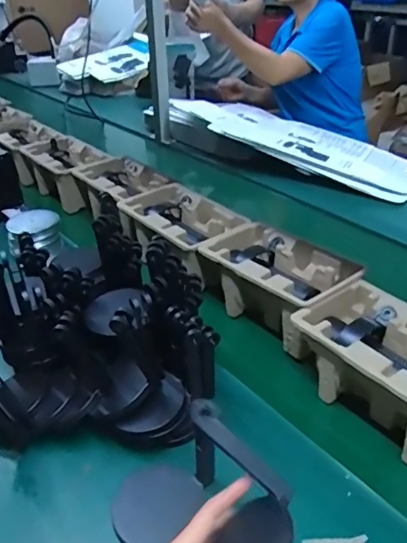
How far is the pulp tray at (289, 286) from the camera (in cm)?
78.6
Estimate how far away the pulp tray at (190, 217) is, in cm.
92.7
